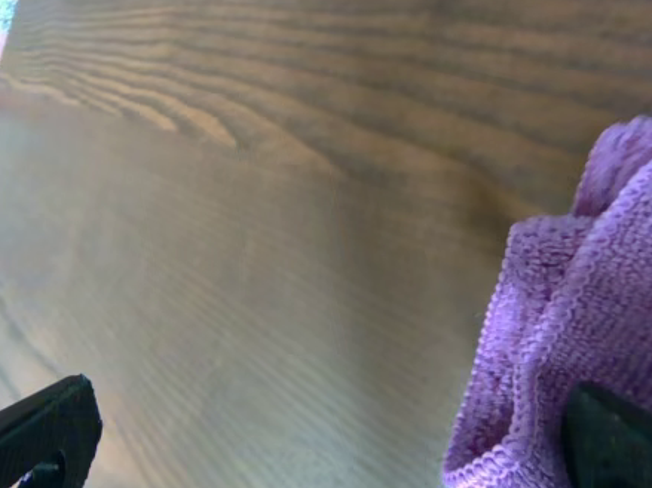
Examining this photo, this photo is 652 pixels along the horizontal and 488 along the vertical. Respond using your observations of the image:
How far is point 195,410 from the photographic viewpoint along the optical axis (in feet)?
0.767

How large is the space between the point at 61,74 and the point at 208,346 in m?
0.333

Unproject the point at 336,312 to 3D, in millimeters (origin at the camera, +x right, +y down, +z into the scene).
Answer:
(4, 27, 188)

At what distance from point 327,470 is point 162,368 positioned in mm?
118

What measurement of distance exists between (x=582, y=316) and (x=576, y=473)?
30 millimetres

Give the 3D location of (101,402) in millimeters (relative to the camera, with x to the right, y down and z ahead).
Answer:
(-136, 97, 292)

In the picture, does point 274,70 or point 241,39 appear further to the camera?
point 241,39

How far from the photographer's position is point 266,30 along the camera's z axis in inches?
9.66

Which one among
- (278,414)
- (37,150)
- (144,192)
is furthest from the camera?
(37,150)

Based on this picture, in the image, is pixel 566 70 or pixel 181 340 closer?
pixel 566 70

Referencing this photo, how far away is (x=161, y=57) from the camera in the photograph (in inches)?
12.30

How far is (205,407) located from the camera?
229mm

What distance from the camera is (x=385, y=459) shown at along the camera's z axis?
0.165 meters

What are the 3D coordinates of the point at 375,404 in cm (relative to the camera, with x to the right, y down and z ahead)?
(1.7, 5.7, 17.1)

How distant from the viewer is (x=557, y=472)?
95 millimetres

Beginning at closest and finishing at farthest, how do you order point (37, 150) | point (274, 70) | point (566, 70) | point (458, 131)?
point (566, 70) → point (458, 131) → point (274, 70) → point (37, 150)

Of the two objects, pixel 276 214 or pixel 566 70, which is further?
pixel 276 214

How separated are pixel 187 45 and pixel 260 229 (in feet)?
0.478

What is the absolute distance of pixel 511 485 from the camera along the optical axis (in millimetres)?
100

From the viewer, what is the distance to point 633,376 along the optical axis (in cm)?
9.6

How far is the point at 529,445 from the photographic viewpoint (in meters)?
0.097

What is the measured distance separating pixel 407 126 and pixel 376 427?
0.110m

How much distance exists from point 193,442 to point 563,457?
18.3 cm
